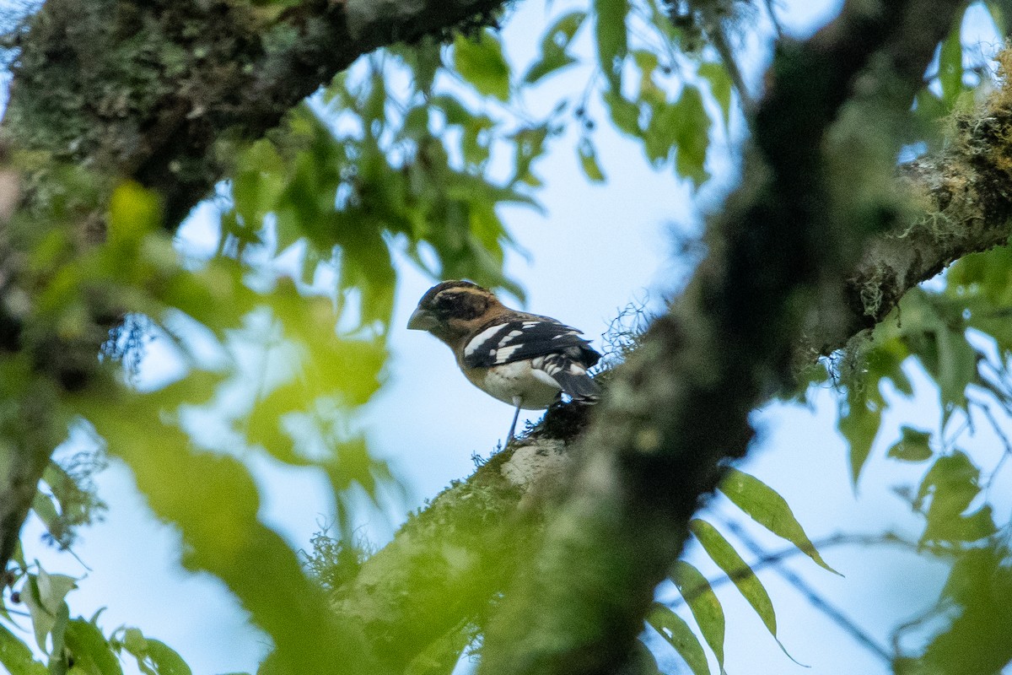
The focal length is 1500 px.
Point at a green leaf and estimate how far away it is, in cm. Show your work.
Location: (769, 511)
Opposite edges: (728, 475), (841, 575)
Size in pixels = sqrt((841 - 728)**2 + (575 - 475)**2) = 151 px
Physical size ~ 10.2 cm
Depth = focal length * physical size / size in pixels = 1500 * 10.2 / 151 = 101.3 cm
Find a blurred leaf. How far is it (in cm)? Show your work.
Location: (735, 571)
Opposite edges: (694, 518), (775, 637)
Size in pixels = sqrt((775 - 694)**2 + (637 - 518)**2) = 144 px
Physical size ~ 9.3 cm
Depth = focal length * physical size / size in pixels = 1500 * 9.3 / 144 = 96.9 cm
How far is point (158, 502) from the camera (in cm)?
63.1
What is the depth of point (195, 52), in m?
1.086
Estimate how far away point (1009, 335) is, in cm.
141.5
